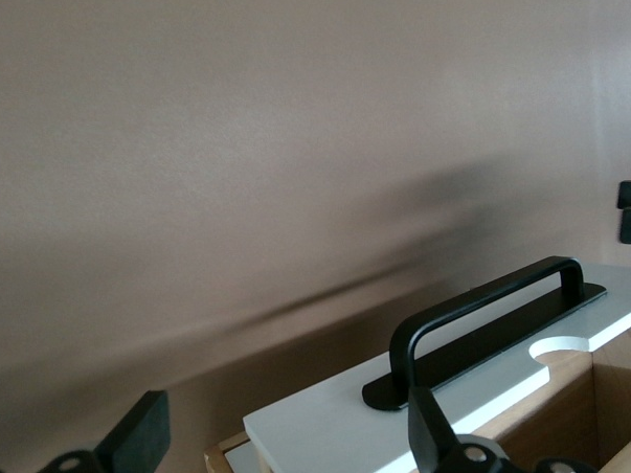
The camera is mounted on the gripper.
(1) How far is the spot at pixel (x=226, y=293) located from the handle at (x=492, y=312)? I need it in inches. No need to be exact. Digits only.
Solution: 8
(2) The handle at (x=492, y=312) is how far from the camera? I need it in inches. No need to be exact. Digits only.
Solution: 10
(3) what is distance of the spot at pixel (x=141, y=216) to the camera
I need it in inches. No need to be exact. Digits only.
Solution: 11
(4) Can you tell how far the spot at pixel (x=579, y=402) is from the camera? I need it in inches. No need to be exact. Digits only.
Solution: 13
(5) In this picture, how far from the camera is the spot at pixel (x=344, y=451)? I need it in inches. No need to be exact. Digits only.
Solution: 7
